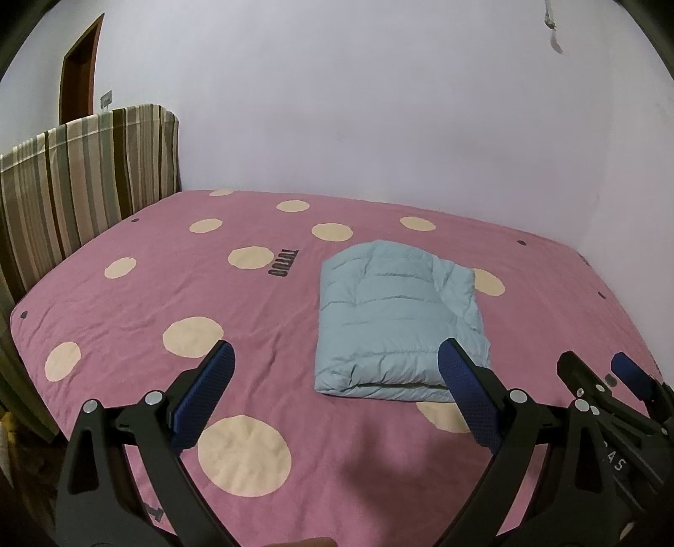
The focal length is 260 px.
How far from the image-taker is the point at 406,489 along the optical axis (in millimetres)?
197

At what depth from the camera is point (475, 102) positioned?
64.4 centimetres

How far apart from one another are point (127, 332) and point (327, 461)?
38.6 cm

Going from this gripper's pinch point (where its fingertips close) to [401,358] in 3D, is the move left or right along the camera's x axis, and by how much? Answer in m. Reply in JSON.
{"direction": "right", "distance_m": 0.072}

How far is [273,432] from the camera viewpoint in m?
0.248

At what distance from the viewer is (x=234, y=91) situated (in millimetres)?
810

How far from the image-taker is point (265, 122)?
2.831ft

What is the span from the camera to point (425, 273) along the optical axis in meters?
0.435

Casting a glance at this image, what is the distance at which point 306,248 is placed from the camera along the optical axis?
0.610 meters

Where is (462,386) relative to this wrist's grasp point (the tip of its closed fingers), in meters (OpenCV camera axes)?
(0.049, 0.007, -0.042)

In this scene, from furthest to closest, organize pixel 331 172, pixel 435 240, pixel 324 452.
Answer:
1. pixel 331 172
2. pixel 435 240
3. pixel 324 452

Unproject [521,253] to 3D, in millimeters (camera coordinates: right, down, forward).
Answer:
(564, -83, 659)

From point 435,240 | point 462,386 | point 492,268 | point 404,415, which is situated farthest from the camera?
point 435,240

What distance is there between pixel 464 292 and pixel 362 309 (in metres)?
0.188

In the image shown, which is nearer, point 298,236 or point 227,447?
point 227,447

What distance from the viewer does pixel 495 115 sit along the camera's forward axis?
64.4 cm

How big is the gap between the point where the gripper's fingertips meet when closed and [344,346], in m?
0.186

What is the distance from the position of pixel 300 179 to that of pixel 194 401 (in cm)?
99.1

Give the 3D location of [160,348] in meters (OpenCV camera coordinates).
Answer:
(-0.274, 0.105, 0.324)

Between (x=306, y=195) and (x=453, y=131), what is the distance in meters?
0.599

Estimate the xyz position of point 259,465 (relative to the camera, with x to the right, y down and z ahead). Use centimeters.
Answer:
(-8.2, 19.3, 21.3)

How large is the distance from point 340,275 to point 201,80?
114.3 cm

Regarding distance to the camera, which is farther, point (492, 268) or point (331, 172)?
point (331, 172)

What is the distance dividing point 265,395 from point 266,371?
3.7 centimetres

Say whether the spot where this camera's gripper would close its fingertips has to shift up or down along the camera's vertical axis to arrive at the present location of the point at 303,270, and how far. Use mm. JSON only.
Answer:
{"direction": "up", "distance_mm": 55}

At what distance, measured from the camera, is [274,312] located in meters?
0.424

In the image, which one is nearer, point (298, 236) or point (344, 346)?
point (344, 346)
